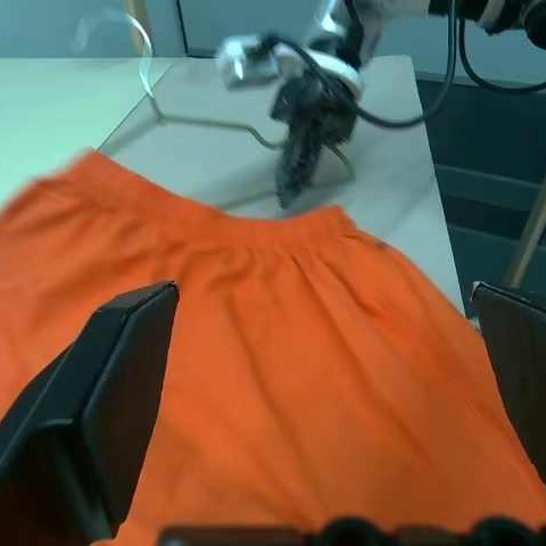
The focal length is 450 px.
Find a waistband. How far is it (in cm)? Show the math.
Pixel: (94, 176)
Endpoints: (60, 175), (332, 236)
Size in pixels = sqrt((332 - 60)**2 + (236 - 175)**2) = 279 px
Actual size ~ 22.8 cm
Depth = focal length * actual size / size in pixels = 450 * 22.8 / 279 = 36.8 cm
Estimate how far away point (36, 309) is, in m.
0.318
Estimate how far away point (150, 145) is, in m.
0.529
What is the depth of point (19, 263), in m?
0.337
